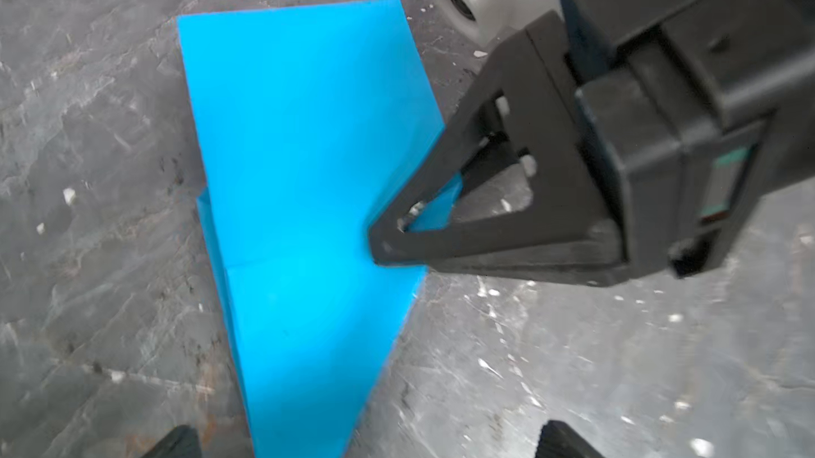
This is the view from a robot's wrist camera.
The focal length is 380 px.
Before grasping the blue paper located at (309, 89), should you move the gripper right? No
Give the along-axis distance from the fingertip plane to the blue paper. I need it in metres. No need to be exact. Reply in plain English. About 0.11 m.
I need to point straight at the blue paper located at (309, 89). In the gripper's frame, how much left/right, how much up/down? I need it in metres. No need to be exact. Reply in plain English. Move 0.02 m to the left and 0.07 m up.
